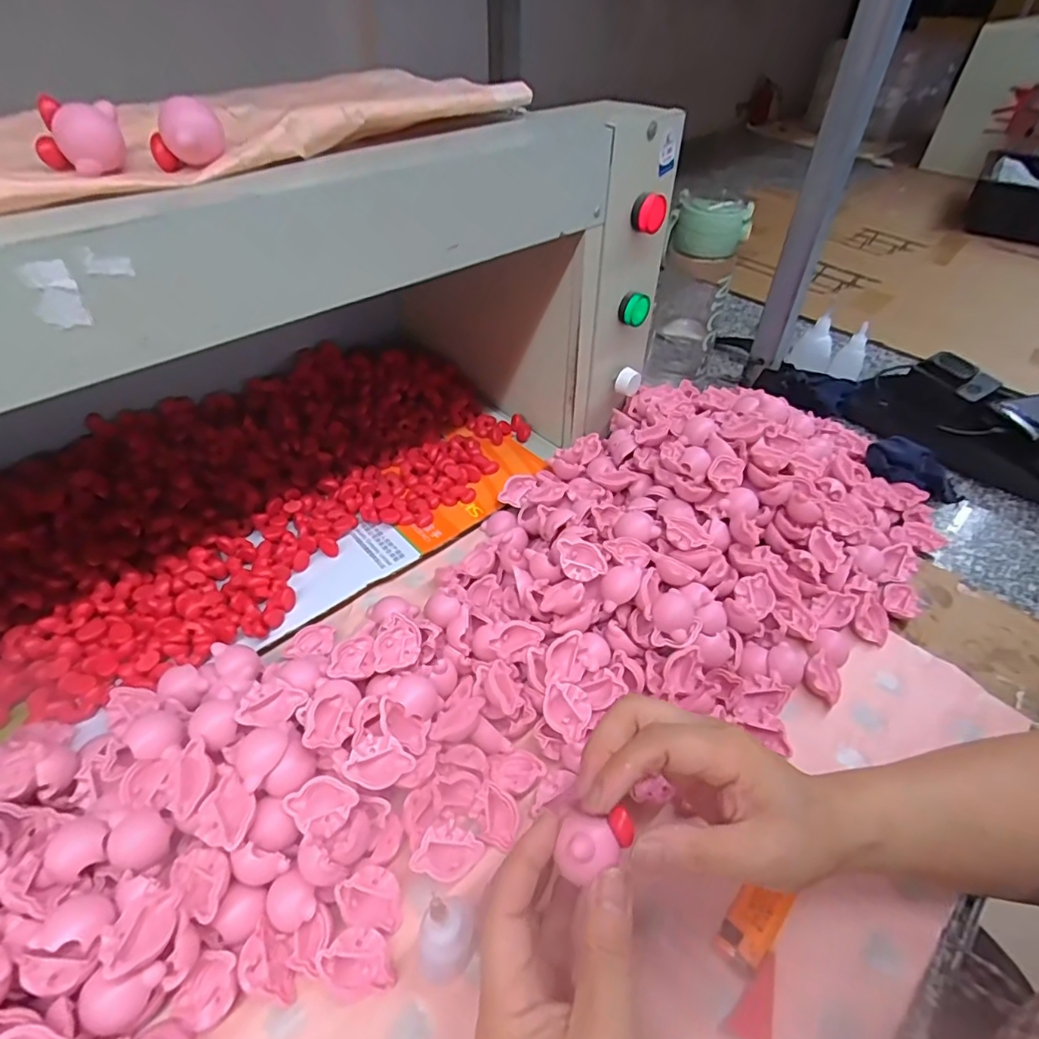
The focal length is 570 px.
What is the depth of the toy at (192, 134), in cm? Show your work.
Endpoints: (148, 143), (226, 142)
True size ≈ 3.9 cm
Size in the image = sqrt((226 - 148)^2 + (143 - 142)^2) = 78 px
Distance = focal length * true size / size in the image = 570 * 3.9 / 78 = 28.5 cm
